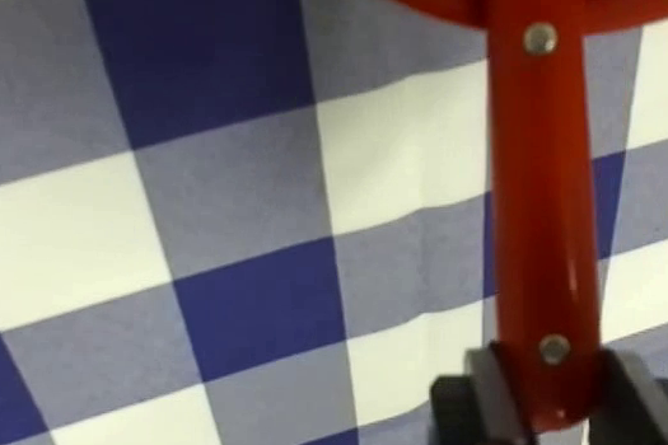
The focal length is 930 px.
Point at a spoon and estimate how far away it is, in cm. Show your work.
Pixel: (542, 172)
Edges: (489, 144), (589, 139)
Size in the image = sqrt((589 - 489)^2 + (144 - 139)^2) = 100 px
Real size: about 1.7 cm
Distance from the camera = focal length * real size / size in the image = 930 * 1.7 / 100 = 15.8 cm
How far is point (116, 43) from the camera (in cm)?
19.4
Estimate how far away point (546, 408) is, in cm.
16.3
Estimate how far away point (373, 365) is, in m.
0.284
